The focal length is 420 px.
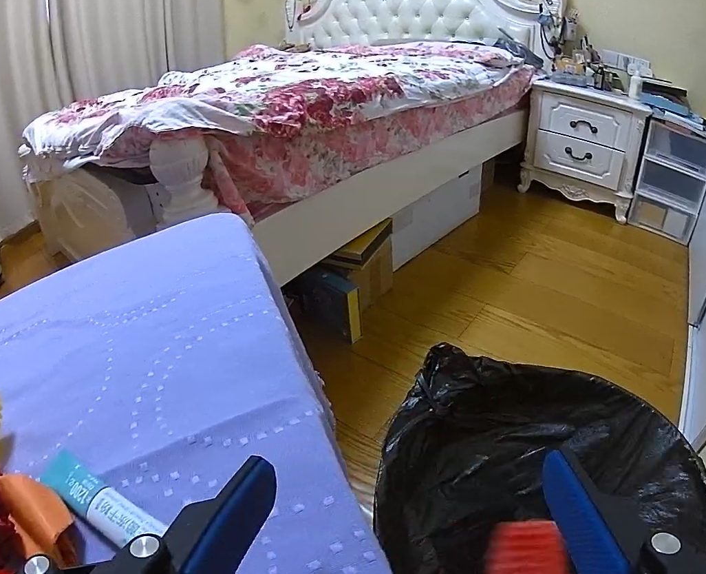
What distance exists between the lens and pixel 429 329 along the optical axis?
3.639 ft

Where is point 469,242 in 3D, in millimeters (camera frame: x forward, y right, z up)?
(1479, 415, 165)

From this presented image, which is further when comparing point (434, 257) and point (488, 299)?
point (434, 257)

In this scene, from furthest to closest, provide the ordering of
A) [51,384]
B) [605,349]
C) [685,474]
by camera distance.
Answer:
[605,349], [685,474], [51,384]

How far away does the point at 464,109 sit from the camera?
124.2cm

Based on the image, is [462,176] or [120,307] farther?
[462,176]

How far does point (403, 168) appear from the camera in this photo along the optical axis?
1111 millimetres

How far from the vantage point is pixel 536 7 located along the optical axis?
1650 millimetres

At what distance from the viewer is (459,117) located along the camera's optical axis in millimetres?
1241

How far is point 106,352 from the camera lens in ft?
0.75

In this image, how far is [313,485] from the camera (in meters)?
0.15

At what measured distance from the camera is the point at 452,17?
1.94 metres

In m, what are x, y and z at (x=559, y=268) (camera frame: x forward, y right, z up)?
(1.326, 0.698, 0.080)

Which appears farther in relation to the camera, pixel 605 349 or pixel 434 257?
pixel 434 257

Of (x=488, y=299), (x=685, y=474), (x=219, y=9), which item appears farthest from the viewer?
(x=219, y=9)

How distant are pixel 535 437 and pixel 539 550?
0.351ft

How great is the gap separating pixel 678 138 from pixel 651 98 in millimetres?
212

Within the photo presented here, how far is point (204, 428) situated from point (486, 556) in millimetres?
262

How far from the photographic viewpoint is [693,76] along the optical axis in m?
1.34

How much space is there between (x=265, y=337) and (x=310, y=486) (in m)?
0.09

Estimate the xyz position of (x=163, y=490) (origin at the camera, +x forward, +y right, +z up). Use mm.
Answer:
(148, -82, -80)

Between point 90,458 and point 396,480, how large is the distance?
21.4 centimetres

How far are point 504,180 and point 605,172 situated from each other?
0.53 metres
